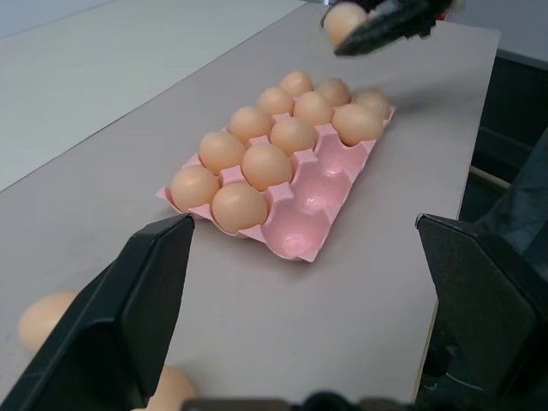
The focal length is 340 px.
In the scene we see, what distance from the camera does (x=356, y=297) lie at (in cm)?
23.1

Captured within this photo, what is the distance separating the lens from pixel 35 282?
23.8 centimetres

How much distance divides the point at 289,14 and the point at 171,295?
70.1 cm

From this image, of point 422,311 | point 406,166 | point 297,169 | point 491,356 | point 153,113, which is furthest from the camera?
point 153,113

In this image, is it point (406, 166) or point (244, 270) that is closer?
point (244, 270)

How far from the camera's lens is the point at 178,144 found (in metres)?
0.36

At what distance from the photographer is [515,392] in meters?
0.07

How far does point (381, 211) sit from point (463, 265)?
213mm

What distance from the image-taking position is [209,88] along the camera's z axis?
1.438 ft

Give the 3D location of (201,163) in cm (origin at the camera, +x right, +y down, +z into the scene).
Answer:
(-6.1, -3.8, 28.7)

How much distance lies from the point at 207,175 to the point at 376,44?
7.91 inches

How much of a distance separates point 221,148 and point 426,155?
210 millimetres

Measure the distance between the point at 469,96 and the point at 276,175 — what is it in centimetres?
31.5

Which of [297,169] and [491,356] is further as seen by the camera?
[297,169]

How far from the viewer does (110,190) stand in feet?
1.00

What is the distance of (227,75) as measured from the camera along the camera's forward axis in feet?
1.52

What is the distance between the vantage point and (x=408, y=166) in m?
0.33

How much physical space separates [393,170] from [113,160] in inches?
10.91

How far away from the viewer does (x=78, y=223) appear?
278 mm

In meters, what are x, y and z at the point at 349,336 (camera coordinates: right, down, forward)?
(0.048, 0.081, 0.212)

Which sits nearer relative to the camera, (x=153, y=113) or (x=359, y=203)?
(x=359, y=203)

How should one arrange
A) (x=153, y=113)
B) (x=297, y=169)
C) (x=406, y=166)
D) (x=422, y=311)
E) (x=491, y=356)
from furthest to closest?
(x=153, y=113) → (x=406, y=166) → (x=297, y=169) → (x=422, y=311) → (x=491, y=356)

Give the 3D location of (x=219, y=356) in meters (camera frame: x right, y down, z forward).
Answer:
(-0.033, 0.090, 0.204)
